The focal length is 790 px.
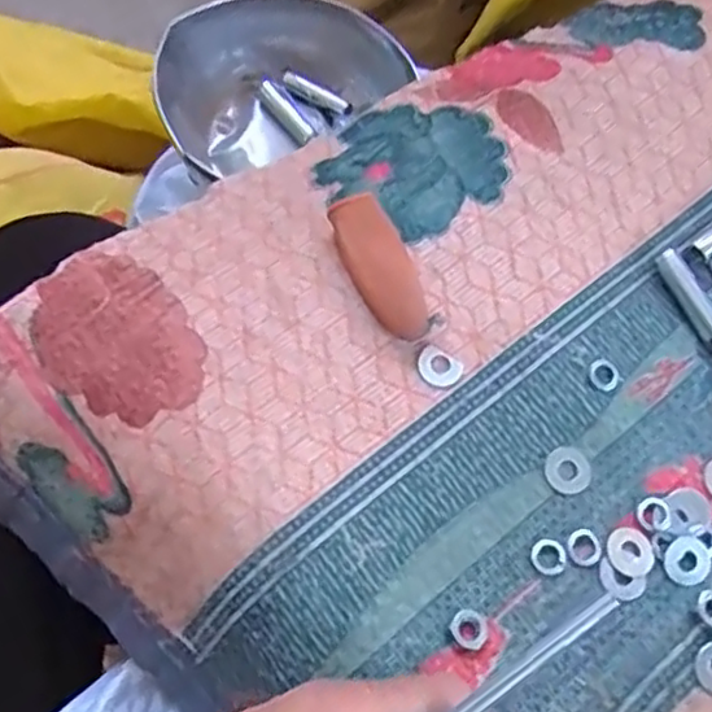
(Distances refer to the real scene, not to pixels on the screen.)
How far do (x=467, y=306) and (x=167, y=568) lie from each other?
164mm

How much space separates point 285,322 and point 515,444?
107mm

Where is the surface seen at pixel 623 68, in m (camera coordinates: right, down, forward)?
(0.132, -0.142, 0.386)

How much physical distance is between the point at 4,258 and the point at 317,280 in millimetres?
174

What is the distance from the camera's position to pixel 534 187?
35.8 centimetres

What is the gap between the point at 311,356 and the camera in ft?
1.074

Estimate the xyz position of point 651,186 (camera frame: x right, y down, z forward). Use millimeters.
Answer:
(137, -78, 363)

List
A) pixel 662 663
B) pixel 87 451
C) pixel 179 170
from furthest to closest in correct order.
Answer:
pixel 179 170, pixel 87 451, pixel 662 663

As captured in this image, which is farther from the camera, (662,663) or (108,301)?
(108,301)

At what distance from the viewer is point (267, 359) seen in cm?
32.6

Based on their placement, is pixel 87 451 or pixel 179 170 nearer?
pixel 87 451

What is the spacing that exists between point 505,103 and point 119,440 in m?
0.241

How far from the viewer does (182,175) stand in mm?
476

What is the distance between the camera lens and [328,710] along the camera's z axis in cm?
22.9

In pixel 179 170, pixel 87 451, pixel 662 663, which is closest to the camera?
pixel 662 663

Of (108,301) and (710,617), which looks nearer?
(710,617)

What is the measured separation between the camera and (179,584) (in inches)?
12.72

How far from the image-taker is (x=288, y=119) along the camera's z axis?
1.549ft

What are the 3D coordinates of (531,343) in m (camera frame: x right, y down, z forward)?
(0.074, -0.006, 0.335)

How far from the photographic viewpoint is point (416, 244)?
1.136ft

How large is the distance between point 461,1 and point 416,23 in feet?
0.168

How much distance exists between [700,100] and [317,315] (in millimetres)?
214

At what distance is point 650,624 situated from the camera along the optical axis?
302 millimetres
